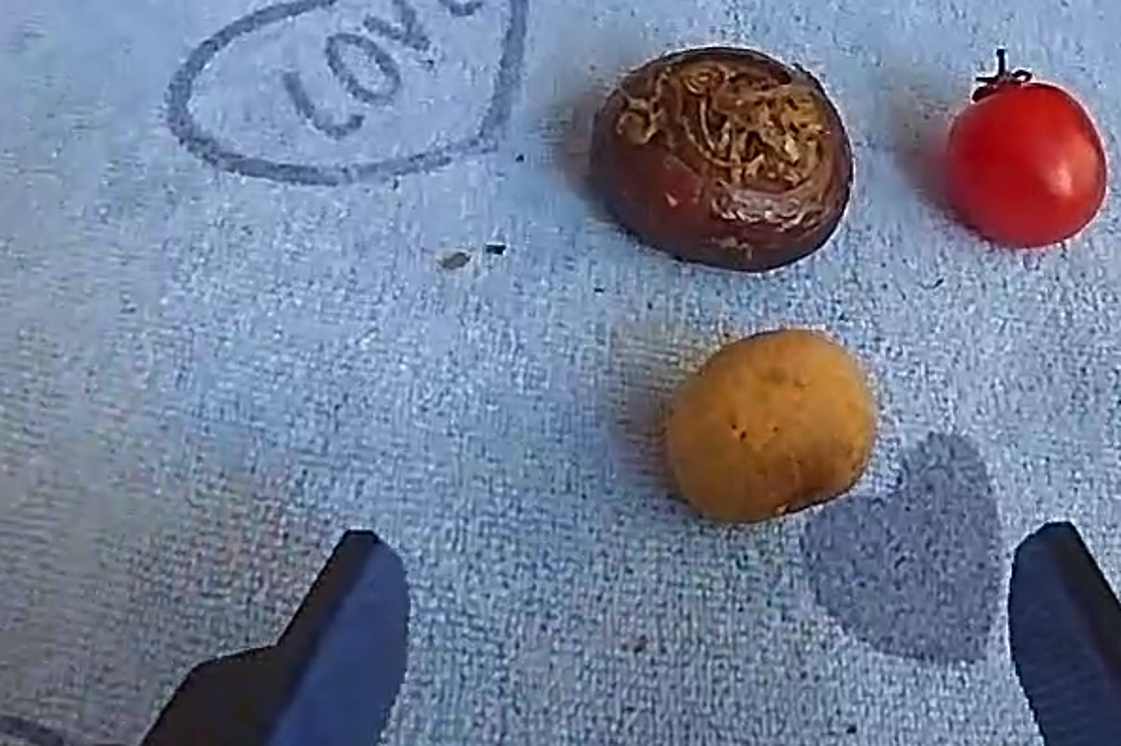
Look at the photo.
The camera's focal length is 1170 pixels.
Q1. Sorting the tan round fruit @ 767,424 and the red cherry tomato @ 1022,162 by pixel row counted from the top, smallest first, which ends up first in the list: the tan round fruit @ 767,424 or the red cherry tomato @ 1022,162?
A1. the red cherry tomato

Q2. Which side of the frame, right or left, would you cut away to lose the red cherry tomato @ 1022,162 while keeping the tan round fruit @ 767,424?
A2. right

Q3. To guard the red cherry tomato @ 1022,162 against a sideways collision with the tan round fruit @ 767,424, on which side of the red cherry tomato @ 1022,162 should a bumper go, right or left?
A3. left

